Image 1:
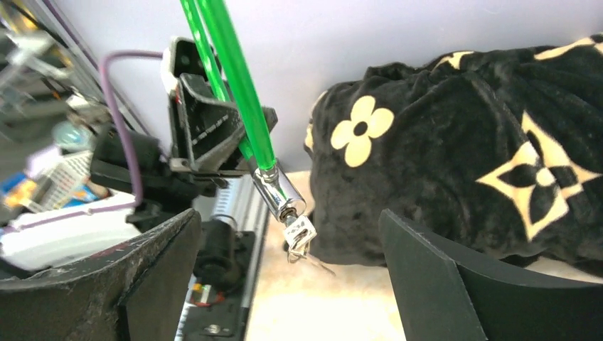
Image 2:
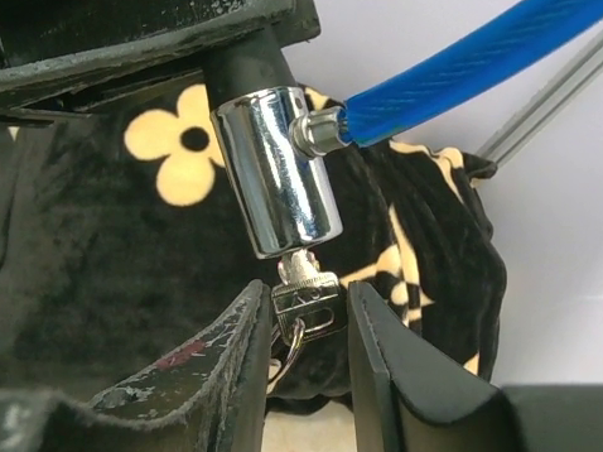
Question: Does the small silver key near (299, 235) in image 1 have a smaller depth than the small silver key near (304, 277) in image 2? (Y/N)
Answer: N

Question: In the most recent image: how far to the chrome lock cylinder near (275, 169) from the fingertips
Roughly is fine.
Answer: approximately 4 centimeters

